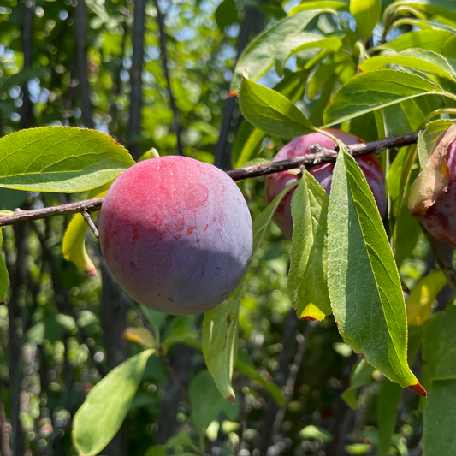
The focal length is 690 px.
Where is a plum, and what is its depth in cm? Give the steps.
Pixel: (176, 234)
Opposite edges: (139, 162), (214, 306)
Size in the image = √((214 - 139)² + (306 - 162)²) = 162 px
Physical size ≈ 5.2 cm
Depth = focal length × physical size / size in the image = 690 × 5.2 / 162 = 22.1 cm
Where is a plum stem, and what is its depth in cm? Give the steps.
Pixel: (90, 223)
Opposite edges: (82, 210), (98, 237)
Size in the image = √((98 - 82)² + (237 - 210)²) = 31 px
Physical size ≈ 1.0 cm
Depth = focal length × physical size / size in the image = 690 × 1.0 / 31 = 22.3 cm
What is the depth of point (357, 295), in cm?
21.1
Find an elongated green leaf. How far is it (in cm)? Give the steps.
Pixel: (365, 276)
Opposite edges: (338, 156), (391, 379)
Size in the image = √((391 - 338)² + (379 - 156)²) = 229 px
Physical size ≈ 7.0 cm
Depth = focal length × physical size / size in the image = 690 × 7.0 / 229 = 21.1 cm
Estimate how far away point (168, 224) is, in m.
0.217
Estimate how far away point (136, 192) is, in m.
0.220
